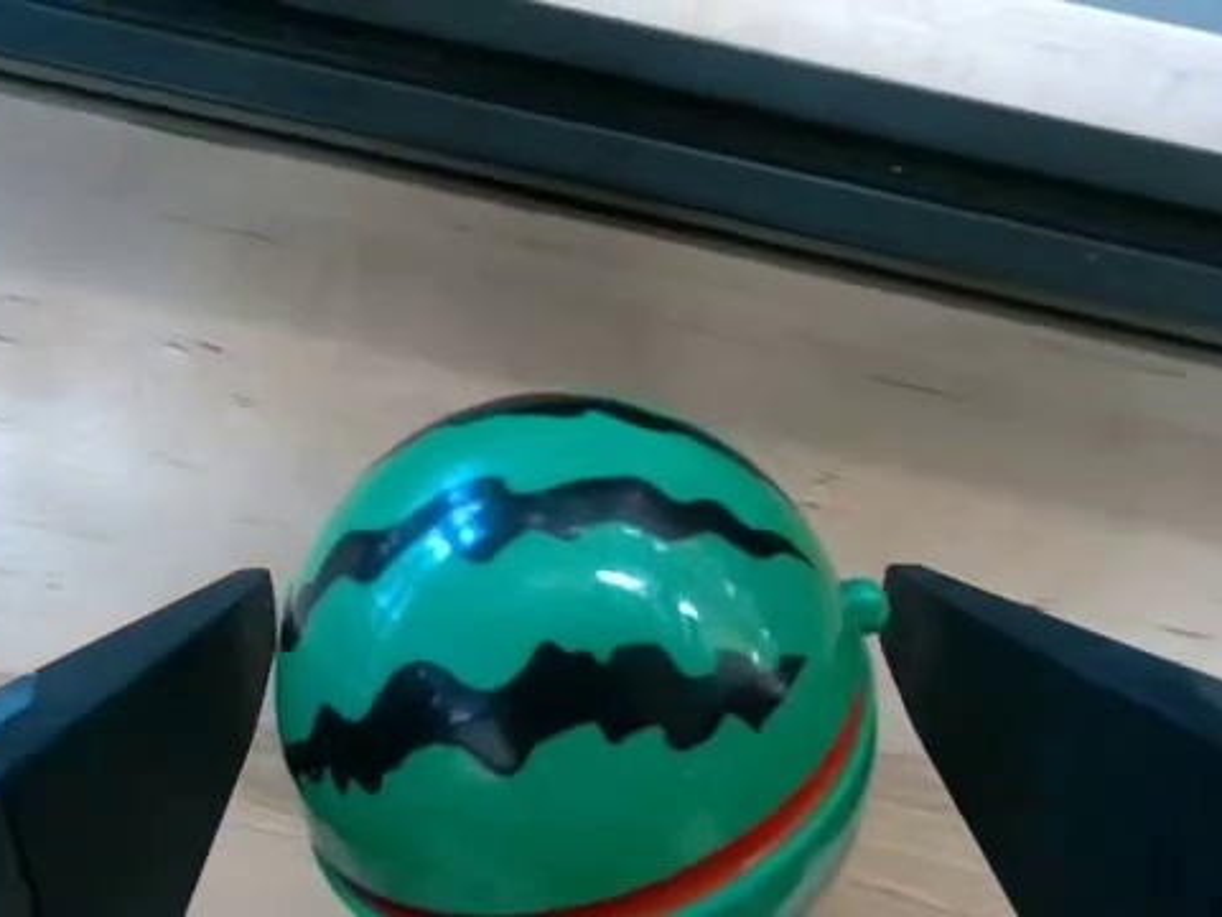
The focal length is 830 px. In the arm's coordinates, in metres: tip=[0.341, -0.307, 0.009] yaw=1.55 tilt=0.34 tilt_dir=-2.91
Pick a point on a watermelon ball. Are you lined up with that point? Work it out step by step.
Watermelon ball: at (576, 671)
Where the gripper would land: (586, 604)
Offset right in the picture ≈ -0.001 m
Offset up in the picture ≈ 0.003 m
Picture right, in the arm's axes = (cos(yaw), sin(yaw)) = (cos(1.55), sin(1.55)) = (0.021, 1.000)
Picture up, in the arm's axes = (-sin(yaw), cos(yaw)) = (-1.000, 0.021)
Move = offset right * picture right + offset up * picture up = -0.001 * (0.021, 1.000) + 0.003 * (-1.000, 0.021) = (-0.003, -0.001) m
New position = tip + move = (0.341, -0.307) + (-0.003, -0.001) = (0.338, -0.308) m
Distance to move = sqrt((-0.003)^2 + (-0.001)^2) = 0.003 m
Lined up (within 0.02 m)? 0.003 < 0.02, so yes
